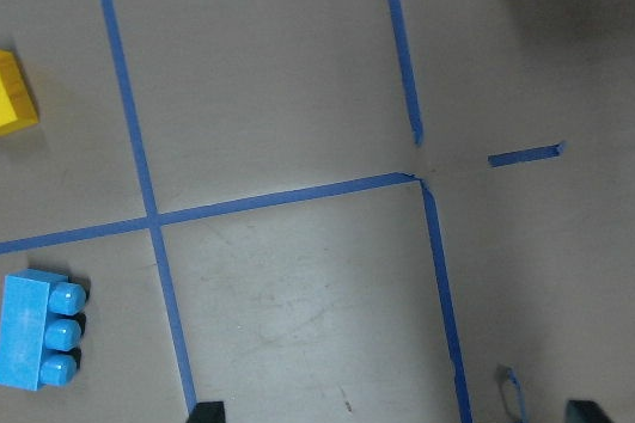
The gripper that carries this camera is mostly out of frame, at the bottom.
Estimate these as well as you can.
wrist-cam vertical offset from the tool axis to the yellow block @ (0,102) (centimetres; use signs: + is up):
11.3
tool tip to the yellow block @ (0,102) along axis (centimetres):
29.9
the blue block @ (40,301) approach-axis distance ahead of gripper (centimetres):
29.4
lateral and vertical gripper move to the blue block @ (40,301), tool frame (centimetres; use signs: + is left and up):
(27.7, -5.1)
